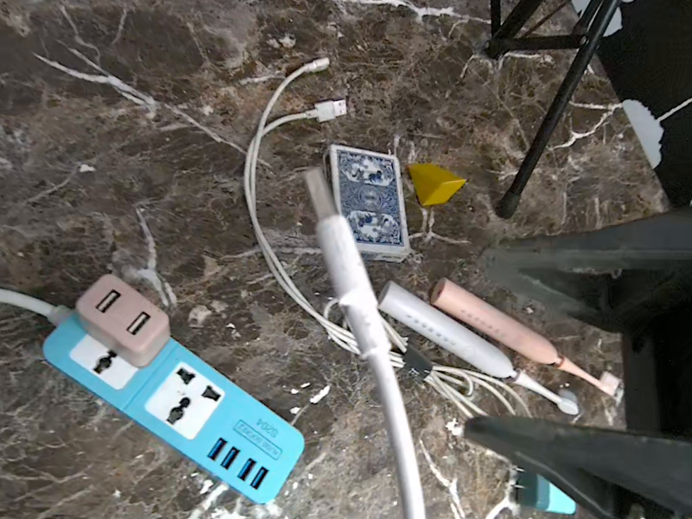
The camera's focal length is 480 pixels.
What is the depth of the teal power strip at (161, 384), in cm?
27.8
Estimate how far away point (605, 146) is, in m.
0.622
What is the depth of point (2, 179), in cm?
30.9
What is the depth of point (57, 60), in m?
0.343
